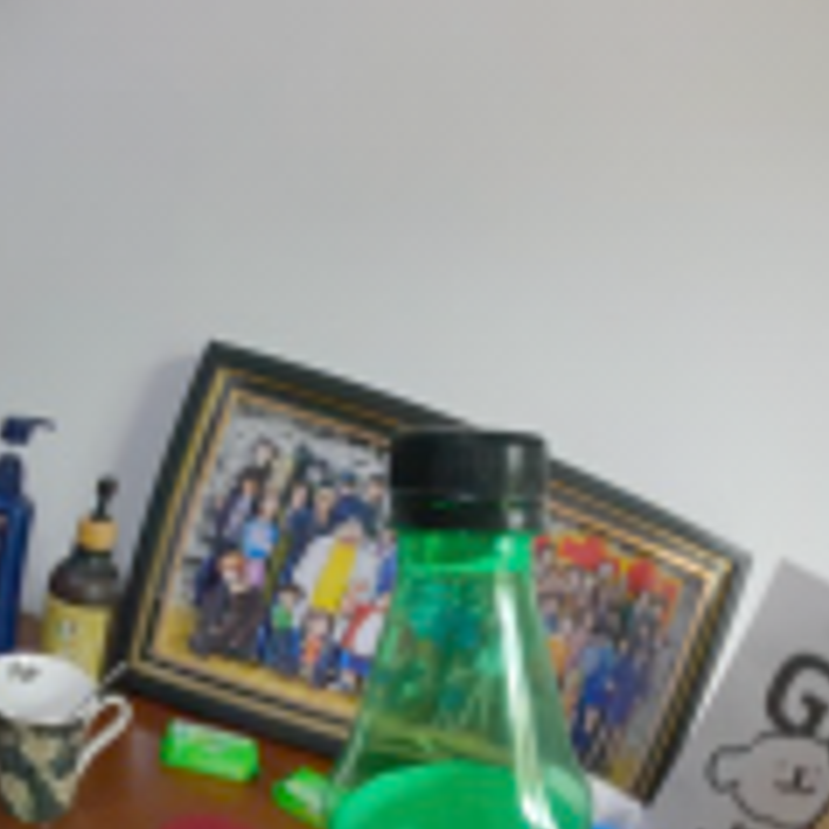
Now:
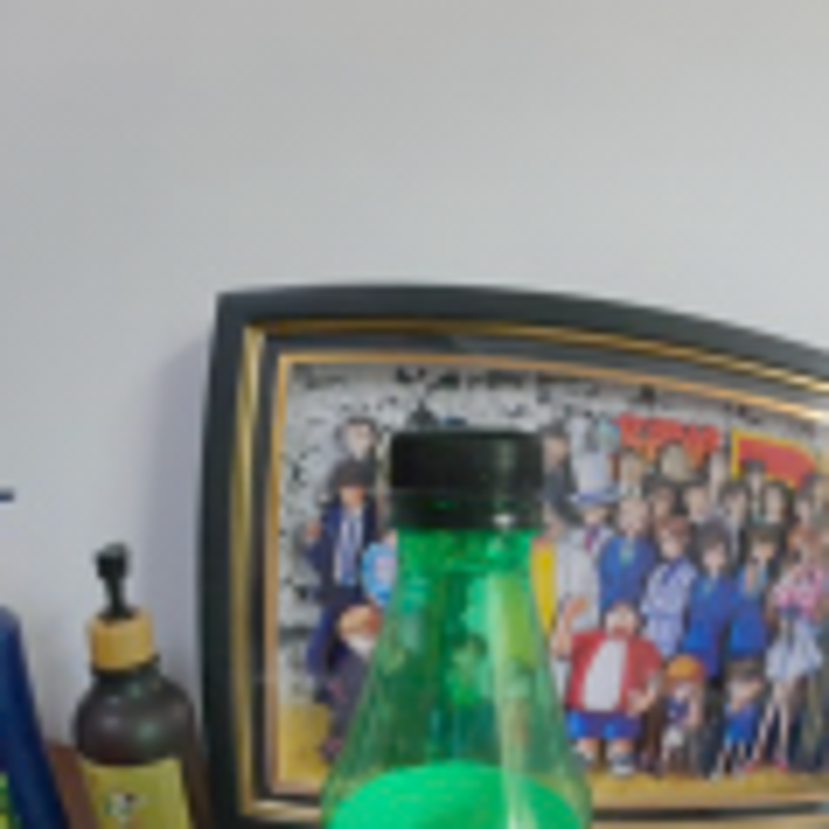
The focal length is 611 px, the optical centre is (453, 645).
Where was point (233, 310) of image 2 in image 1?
[215, 352]
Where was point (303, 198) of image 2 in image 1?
[280, 280]
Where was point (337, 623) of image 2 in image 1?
[219, 561]
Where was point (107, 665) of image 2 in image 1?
[86, 545]
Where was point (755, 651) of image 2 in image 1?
hidden
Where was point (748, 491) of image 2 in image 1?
hidden
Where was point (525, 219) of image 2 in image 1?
[413, 336]
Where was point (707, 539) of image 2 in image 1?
hidden
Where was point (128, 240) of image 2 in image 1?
[161, 265]
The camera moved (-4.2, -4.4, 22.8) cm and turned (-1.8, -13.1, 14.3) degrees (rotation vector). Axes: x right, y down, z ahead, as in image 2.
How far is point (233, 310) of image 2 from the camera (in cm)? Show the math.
In image 1: (215, 352)
Lens distortion: too large to triangulate
Estimated depth ≈ 30.1 cm
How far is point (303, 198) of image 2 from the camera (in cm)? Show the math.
In image 1: (280, 280)
Lens distortion: too large to triangulate
Estimated depth ≈ 32.9 cm
